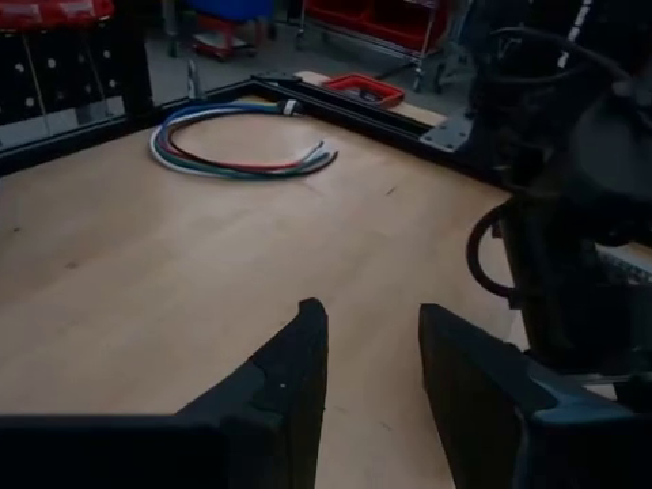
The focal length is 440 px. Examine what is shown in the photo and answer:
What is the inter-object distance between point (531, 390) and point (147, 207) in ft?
1.36

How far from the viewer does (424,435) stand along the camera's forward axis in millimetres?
270

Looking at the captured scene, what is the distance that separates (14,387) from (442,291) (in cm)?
31.3

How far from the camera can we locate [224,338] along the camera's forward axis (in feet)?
1.02

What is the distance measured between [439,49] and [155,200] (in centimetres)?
354.0

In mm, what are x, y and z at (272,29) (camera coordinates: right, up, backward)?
(-466, 1871, -3826)

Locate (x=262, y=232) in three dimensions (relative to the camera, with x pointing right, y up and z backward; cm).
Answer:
(-5.9, 1.1, -41.3)

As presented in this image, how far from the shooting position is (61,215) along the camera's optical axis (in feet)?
1.30

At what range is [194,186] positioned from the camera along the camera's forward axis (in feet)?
1.52

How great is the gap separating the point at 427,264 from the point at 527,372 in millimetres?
344

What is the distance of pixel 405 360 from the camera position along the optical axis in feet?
1.03

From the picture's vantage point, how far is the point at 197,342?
304 mm

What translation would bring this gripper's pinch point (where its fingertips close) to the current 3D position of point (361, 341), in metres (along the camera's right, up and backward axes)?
(0.015, -0.052, -0.215)

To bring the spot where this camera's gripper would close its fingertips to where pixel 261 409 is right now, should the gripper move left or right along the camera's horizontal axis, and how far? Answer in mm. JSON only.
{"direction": "left", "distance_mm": 20}

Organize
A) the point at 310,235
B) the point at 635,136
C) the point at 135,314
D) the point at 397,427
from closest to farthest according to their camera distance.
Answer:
the point at 635,136 → the point at 397,427 → the point at 135,314 → the point at 310,235

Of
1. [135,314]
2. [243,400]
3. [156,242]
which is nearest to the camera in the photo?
[243,400]

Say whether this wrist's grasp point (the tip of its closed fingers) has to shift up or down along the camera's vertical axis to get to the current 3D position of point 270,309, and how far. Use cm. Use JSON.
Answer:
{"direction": "down", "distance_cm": 2.9}

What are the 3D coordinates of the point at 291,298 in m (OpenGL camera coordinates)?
(-0.027, -0.043, -0.350)

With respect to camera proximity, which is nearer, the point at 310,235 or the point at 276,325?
the point at 276,325

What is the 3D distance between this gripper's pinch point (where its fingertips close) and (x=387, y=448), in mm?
184

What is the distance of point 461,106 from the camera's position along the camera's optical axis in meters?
3.22

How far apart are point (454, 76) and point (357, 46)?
1.00 metres

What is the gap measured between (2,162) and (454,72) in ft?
11.75

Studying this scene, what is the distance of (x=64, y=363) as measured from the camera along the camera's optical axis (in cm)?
27.8

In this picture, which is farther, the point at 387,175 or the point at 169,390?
the point at 387,175

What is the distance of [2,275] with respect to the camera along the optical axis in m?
0.33

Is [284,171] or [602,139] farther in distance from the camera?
[284,171]
